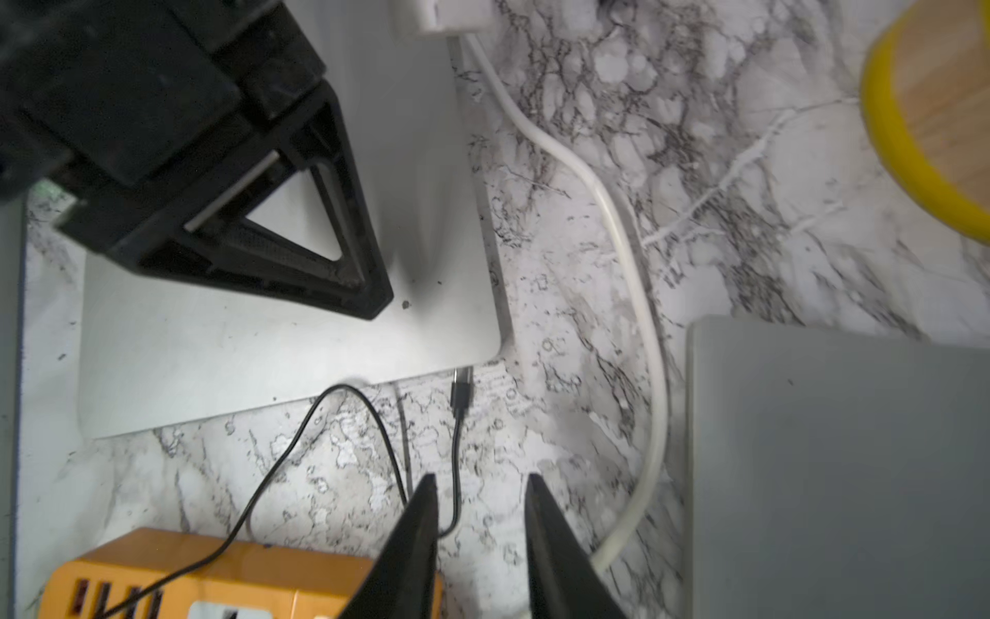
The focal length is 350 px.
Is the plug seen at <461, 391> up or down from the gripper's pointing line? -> down
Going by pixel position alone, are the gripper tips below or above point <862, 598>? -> above
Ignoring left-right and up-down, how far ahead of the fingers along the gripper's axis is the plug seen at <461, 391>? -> around 0.077 m
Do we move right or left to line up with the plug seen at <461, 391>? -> left
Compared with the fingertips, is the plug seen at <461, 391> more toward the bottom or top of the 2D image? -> top
